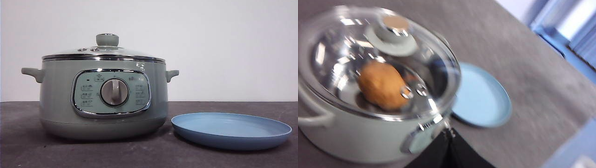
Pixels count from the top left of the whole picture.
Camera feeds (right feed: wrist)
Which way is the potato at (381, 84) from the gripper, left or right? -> The potato at (381, 84)? left.
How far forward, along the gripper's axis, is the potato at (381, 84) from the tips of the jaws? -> Roughly 21.0 centimeters ahead of the tips.
